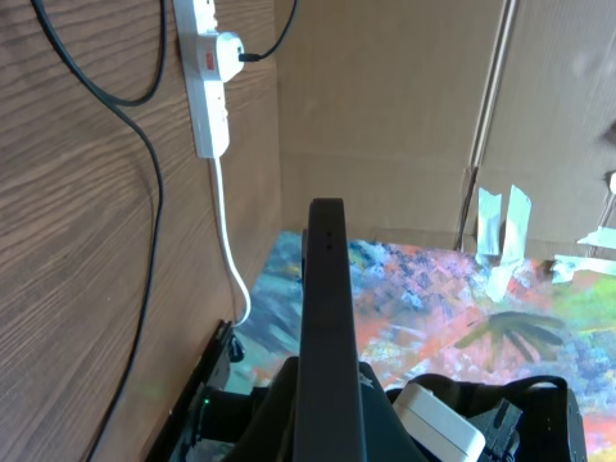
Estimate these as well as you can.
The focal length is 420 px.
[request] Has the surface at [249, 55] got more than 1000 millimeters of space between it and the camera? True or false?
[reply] false
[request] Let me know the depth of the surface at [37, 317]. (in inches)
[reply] 12.5 inches
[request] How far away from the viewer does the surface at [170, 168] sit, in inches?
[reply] 19.2 inches
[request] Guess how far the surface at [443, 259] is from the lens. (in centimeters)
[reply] 103.2 centimeters
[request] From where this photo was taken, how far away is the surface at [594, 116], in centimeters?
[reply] 79.1 centimeters
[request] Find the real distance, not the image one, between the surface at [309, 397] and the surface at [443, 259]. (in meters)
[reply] 1.023 meters
